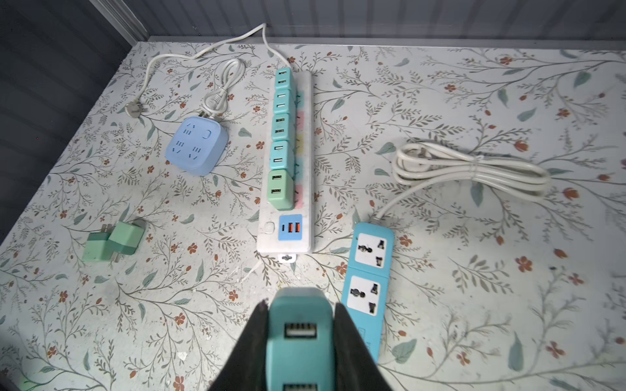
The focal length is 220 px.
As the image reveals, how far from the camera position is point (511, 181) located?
267 millimetres

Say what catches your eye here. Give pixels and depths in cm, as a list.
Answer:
- plug (300,338): 8.3 cm
- flowered table (474,305): 25.4 cm
- long white power strip (269,237): 30.6 cm
- light-blue square socket block (196,145): 39.6 cm

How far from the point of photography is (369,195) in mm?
326

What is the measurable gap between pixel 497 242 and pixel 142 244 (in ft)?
1.755

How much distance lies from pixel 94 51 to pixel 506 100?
0.916 m

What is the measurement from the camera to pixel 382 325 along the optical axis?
268mm

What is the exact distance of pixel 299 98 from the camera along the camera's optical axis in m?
0.379

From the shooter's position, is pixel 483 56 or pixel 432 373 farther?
pixel 483 56

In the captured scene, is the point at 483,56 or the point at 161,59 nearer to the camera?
the point at 483,56

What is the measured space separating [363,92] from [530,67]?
0.249 m

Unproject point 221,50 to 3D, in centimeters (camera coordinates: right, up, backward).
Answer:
(-19.0, 31.4, -52.5)

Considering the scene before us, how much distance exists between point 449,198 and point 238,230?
31.3cm

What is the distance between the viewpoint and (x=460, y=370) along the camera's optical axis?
0.779ft

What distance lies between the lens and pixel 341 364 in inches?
2.99

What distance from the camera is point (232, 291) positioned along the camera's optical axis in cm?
32.3

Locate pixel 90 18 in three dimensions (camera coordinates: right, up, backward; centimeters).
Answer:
(-54.1, 41.4, -56.0)

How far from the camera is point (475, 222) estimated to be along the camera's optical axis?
28.3 cm

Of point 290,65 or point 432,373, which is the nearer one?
point 432,373
